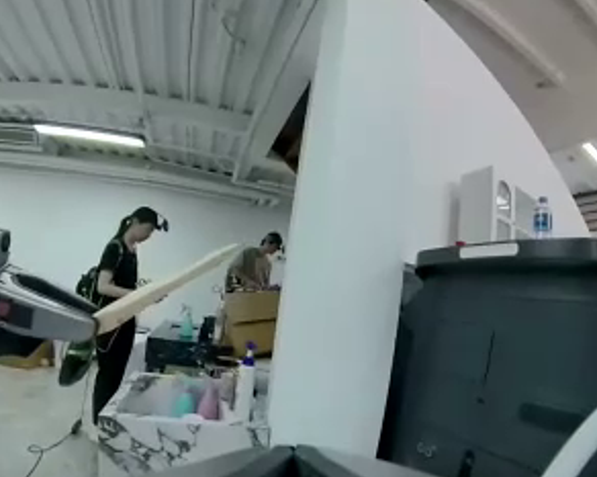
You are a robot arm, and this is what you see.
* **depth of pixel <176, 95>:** 2.80 m
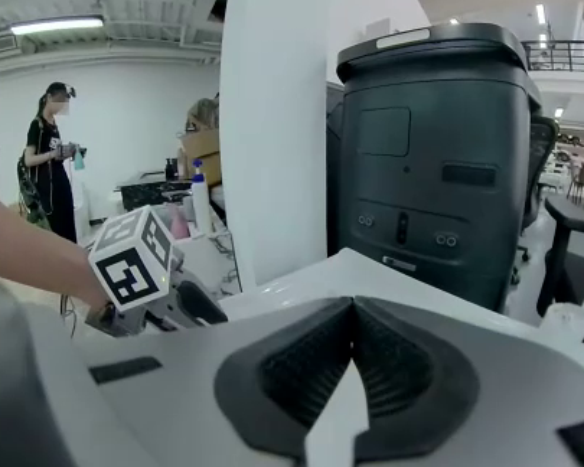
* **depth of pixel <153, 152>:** 3.20 m
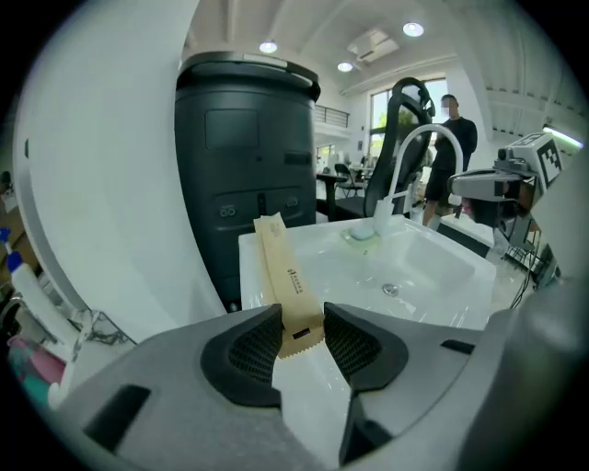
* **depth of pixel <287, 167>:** 0.46 m
